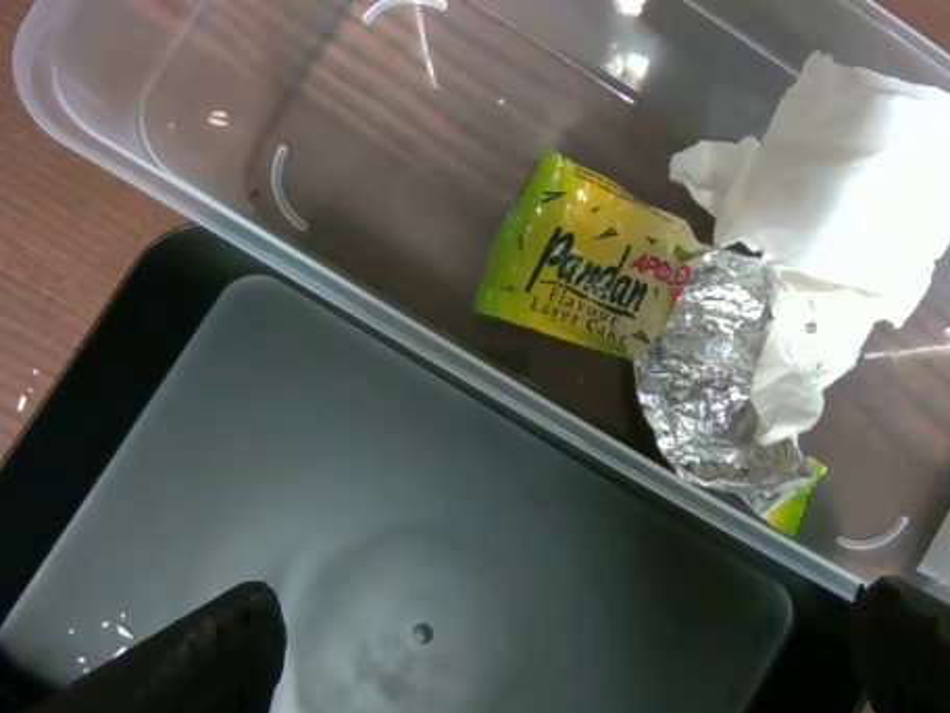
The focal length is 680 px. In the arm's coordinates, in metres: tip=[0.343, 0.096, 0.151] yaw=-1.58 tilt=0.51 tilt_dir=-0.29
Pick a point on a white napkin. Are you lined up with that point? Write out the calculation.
White napkin: at (838, 197)
Where the gripper would land: (502, 482)
Gap right in the picture: about 0.094 m
Gap up in the picture: about 0.091 m
Picture right, in the arm's axes = (cos(yaw), sin(yaw)) = (cos(-1.58), sin(-1.58)) = (-0.009, -1.000)
Picture up, in the arm's axes = (-sin(yaw), cos(yaw)) = (1.000, -0.009)
Move = gap right * picture right + gap up * picture up = 0.094 * (-0.009, -1.000) + 0.091 * (1.000, -0.009) = (0.090, -0.095) m
New position = tip + move = (0.343, 0.096) + (0.090, -0.095) = (0.433, 0.001) m
Distance to move = sqrt(0.090^2 + (-0.095)^2) = 0.131 m
Lined up (within 0.02 m)? 0.131 >= 0.02, so no
